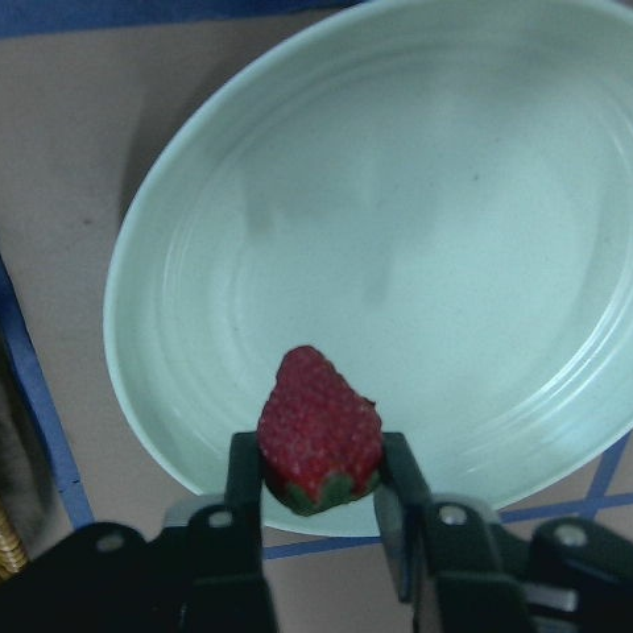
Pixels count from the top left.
What's the grasp width for the red strawberry?
1: 0.016 meters
2: 0.049 meters
3: 0.085 meters
4: 0.028 meters
4
Checking: how far is the red strawberry from my camera right now?
1: 0.401 meters
2: 0.131 meters
3: 0.229 meters
4: 0.075 meters
2
